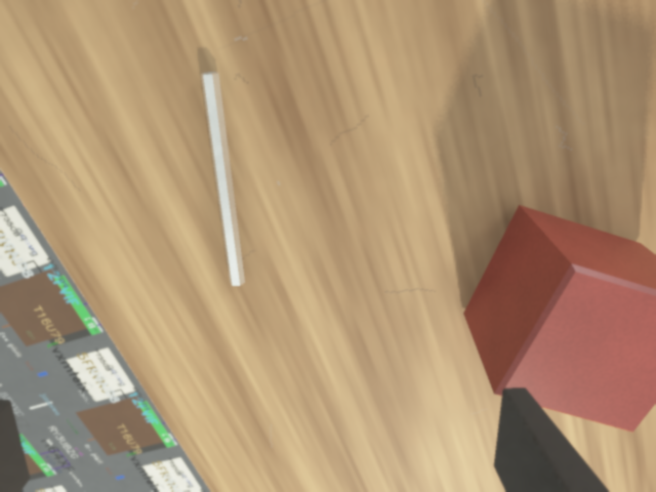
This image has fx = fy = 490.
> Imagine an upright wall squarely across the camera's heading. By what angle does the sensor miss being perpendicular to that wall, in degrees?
Approx. 25°
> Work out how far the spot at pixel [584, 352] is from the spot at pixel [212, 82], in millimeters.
Approx. 99 mm
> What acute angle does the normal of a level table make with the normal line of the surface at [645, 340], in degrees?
Approx. 0°
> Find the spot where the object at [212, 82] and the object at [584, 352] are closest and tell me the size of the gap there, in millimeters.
Approx. 61 mm
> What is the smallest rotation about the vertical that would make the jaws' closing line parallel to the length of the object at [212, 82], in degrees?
Approx. 88°
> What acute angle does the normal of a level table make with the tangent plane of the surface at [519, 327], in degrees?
Approx. 0°
